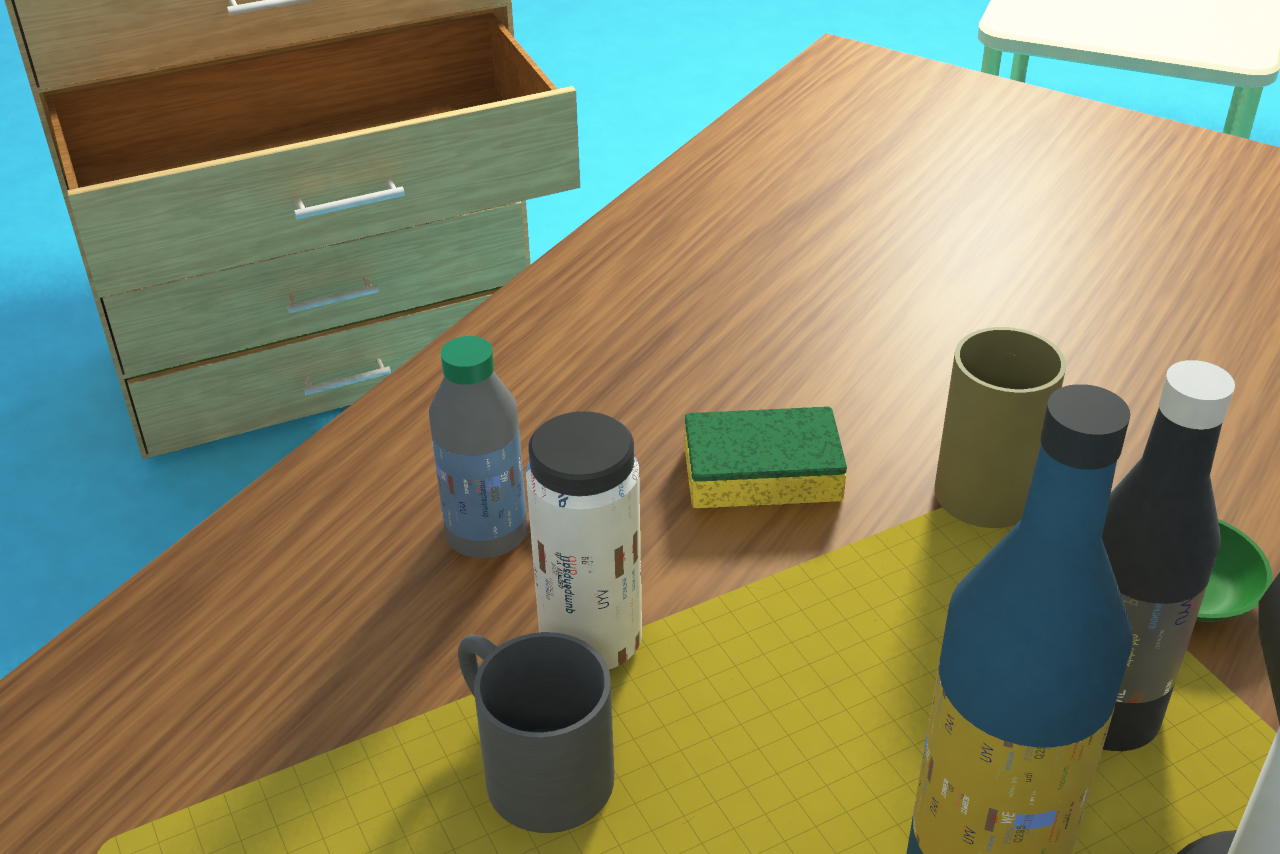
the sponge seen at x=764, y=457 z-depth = 94.7 centimeters
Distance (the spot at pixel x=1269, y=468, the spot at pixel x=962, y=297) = 26.4 centimeters
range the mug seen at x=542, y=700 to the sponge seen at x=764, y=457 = 23.8 centimeters
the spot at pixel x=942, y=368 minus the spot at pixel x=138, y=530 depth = -101.5 centimeters
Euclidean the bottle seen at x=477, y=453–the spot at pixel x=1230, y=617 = 44.5 centimeters
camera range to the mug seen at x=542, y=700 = 79.7 centimeters
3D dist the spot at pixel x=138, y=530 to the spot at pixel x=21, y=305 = 66.2 centimeters
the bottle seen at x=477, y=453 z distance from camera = 86.8 centimeters
